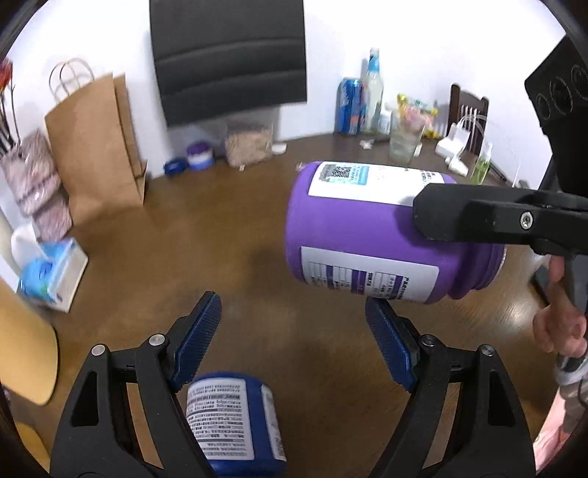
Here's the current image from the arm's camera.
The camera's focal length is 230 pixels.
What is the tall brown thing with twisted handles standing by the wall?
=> It is a brown paper bag.
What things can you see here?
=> A purple container with a black lid, a blue container with a white label, a paper bag, bottles, a chair and a person's hand
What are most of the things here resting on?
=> A brown table top
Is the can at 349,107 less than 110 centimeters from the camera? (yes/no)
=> Yes
